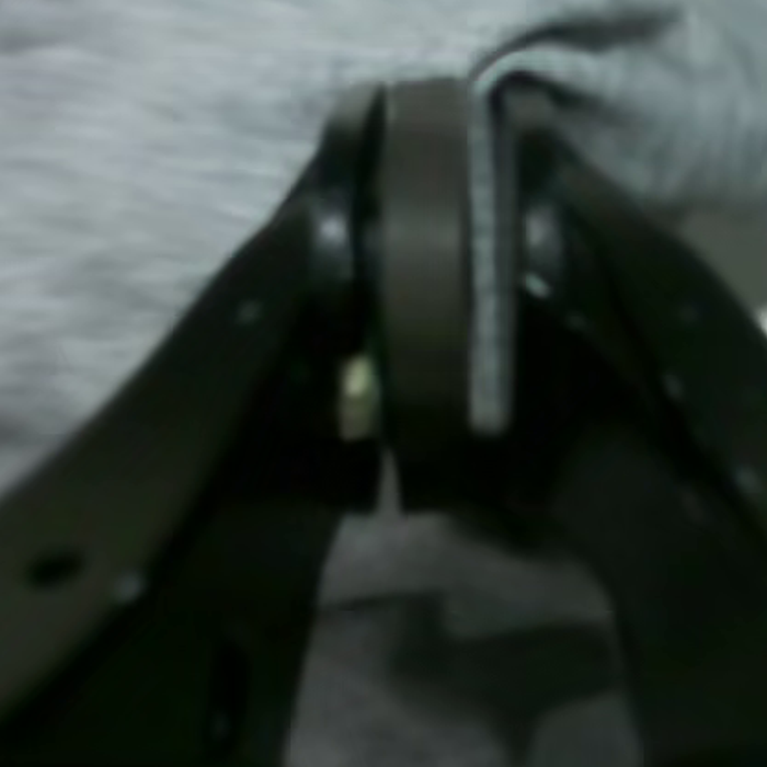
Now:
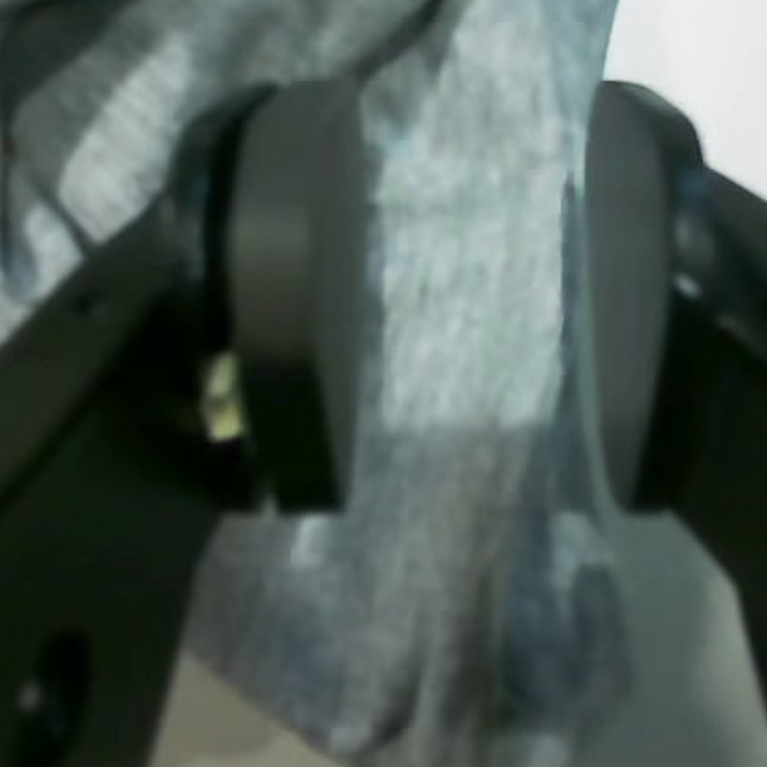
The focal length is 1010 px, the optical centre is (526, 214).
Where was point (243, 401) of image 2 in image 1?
on the gripper
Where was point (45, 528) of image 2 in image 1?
on the gripper
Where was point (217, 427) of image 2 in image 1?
on the gripper
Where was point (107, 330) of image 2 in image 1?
on the gripper
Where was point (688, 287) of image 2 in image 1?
on the gripper
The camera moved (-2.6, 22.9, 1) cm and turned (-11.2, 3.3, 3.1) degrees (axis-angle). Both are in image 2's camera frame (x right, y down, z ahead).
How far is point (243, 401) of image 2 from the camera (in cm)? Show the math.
In image 1: it moves with the camera, so can't triangulate
Estimated depth ≈ 8.7 cm
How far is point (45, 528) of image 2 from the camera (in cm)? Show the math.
In image 1: it moves with the camera, so can't triangulate
Estimated depth ≈ 6.6 cm
